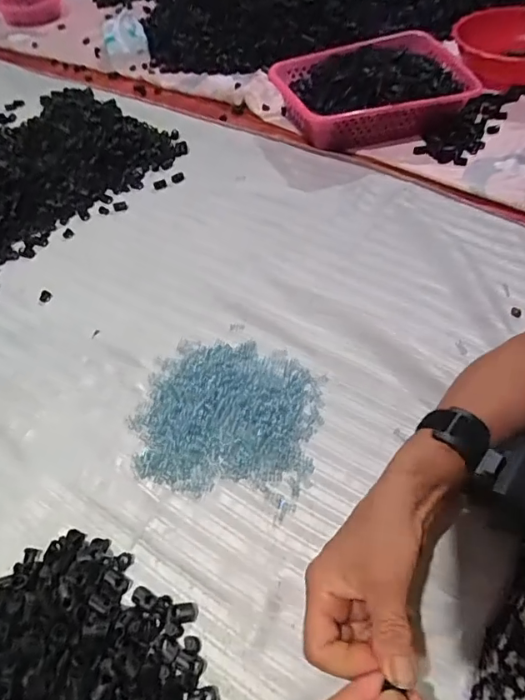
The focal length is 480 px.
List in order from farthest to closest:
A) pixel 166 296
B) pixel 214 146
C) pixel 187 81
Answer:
pixel 187 81 > pixel 214 146 > pixel 166 296

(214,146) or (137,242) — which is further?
(214,146)

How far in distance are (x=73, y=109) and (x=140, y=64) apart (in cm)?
30.5

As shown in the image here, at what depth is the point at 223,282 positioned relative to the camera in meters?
0.599

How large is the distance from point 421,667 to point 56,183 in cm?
71.5

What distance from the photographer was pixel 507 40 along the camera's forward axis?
0.972 metres

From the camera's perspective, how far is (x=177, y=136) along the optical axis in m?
0.828

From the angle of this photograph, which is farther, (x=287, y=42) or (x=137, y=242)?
(x=287, y=42)

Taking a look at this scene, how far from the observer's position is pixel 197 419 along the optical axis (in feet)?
1.520

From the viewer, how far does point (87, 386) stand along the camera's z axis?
511mm

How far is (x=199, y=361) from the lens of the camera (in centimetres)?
51.3

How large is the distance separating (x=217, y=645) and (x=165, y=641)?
3.9 cm

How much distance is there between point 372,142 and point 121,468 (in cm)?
66.7

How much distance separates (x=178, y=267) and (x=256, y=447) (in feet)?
0.882

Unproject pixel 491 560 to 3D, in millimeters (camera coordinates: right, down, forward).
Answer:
(191, 176, 400)

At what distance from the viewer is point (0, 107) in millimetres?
920

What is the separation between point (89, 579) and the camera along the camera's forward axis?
1.240 ft

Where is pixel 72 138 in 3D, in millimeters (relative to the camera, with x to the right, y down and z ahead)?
(-294, -328, 744)

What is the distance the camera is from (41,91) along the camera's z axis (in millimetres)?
938

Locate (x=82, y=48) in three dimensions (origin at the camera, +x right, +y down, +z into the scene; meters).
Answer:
(-0.407, -0.680, 1.080)

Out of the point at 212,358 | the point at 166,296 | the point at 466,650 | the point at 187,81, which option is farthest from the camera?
the point at 187,81

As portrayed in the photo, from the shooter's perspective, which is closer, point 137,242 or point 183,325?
point 183,325

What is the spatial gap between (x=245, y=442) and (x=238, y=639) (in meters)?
0.160
